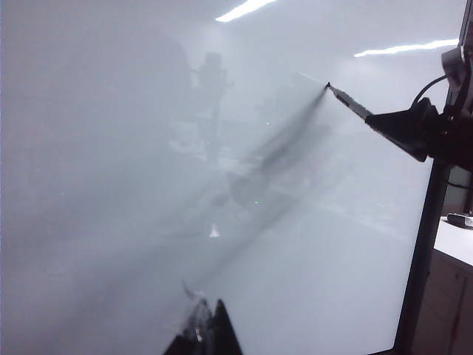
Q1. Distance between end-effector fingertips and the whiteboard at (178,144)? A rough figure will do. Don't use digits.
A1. three hundred seventy millimetres

